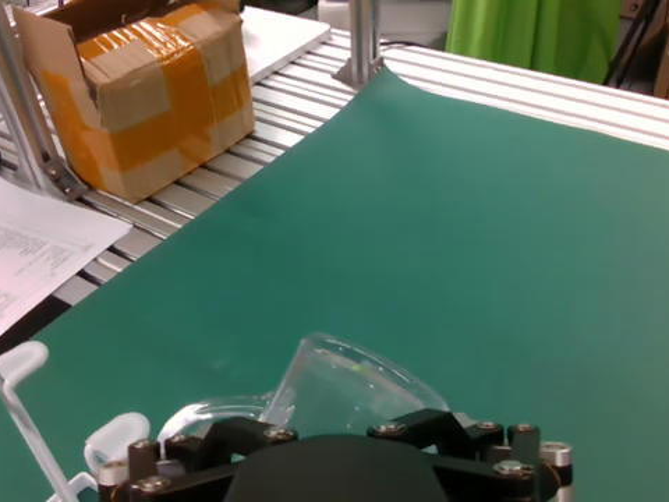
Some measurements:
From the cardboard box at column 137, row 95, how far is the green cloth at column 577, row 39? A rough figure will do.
71 in
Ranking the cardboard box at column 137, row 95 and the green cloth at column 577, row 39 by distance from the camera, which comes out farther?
the green cloth
